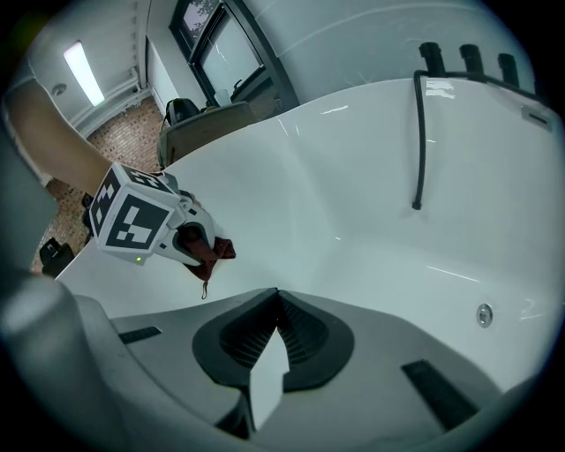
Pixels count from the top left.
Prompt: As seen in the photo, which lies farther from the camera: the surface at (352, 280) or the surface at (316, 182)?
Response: The surface at (316, 182).

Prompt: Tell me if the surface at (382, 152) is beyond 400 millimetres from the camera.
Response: No.

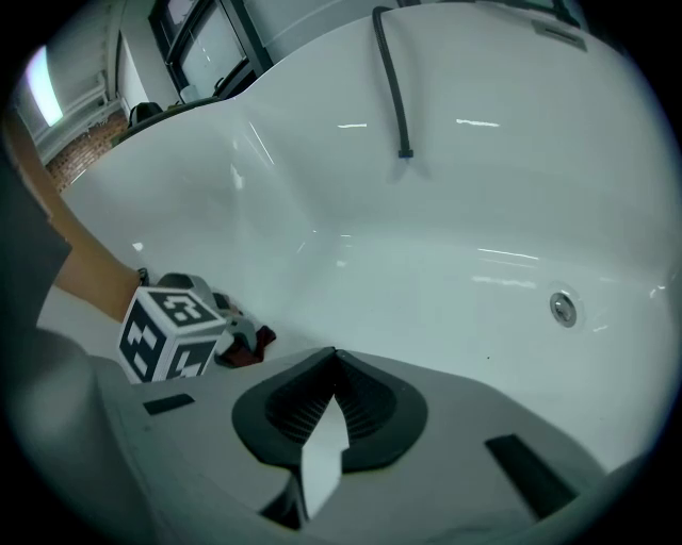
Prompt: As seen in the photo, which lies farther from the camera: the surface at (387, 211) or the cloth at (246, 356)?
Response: The surface at (387, 211).

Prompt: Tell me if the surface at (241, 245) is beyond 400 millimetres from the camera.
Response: No.

